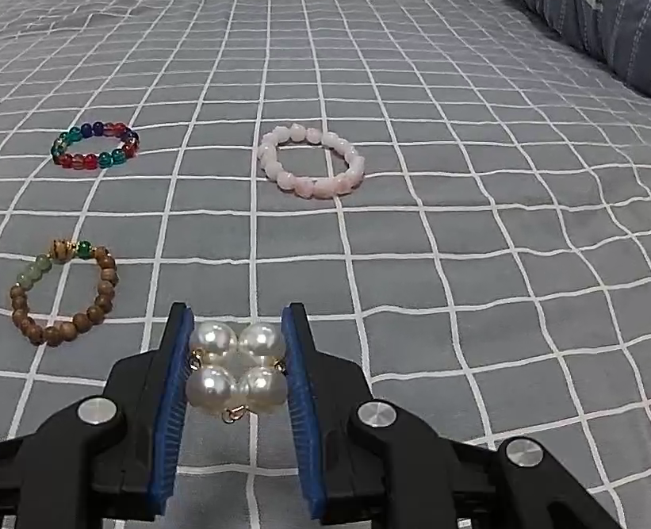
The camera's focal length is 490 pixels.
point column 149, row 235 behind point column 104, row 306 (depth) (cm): 4
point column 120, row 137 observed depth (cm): 33
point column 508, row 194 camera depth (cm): 31
